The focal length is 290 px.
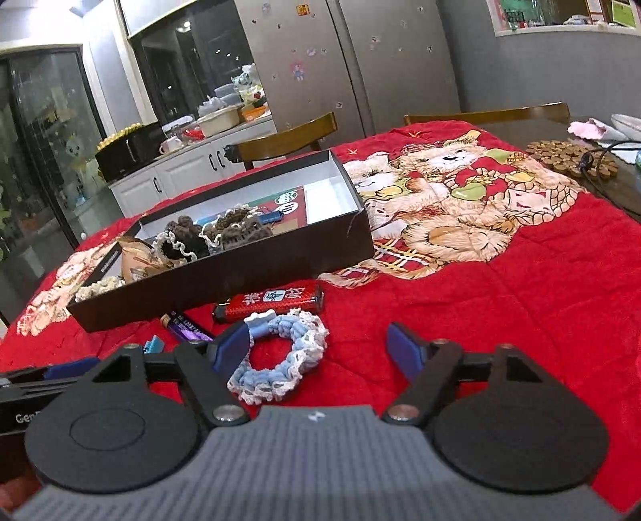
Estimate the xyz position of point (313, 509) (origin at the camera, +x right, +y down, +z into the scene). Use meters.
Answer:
(0.000, 0.038, 0.032)

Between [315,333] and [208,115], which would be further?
[208,115]

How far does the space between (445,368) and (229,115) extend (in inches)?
75.62

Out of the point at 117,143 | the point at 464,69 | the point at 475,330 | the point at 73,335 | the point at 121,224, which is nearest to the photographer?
the point at 475,330

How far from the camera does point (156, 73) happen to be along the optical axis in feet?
5.805

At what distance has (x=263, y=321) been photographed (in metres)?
0.180

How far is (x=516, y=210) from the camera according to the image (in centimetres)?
21.3

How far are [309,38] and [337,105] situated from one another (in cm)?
34.7

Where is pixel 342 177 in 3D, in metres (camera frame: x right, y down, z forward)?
(0.029, -0.087, 0.330)

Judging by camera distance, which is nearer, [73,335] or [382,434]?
[382,434]

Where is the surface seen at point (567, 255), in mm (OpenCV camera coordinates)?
(176, 0, 155)

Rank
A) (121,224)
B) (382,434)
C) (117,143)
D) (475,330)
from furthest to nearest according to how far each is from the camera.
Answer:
1. (117,143)
2. (121,224)
3. (475,330)
4. (382,434)

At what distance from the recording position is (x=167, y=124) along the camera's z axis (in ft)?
6.134

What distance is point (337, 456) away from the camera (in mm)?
44

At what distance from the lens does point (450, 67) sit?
1110 millimetres

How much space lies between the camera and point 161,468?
3.6cm

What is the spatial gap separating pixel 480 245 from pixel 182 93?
7.788 ft

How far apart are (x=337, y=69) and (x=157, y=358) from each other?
53.98 inches

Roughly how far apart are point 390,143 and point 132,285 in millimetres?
411

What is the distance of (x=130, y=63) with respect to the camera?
5.303 ft

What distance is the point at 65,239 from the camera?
142.7cm

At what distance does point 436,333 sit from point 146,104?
249.0cm

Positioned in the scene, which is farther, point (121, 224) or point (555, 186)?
point (121, 224)
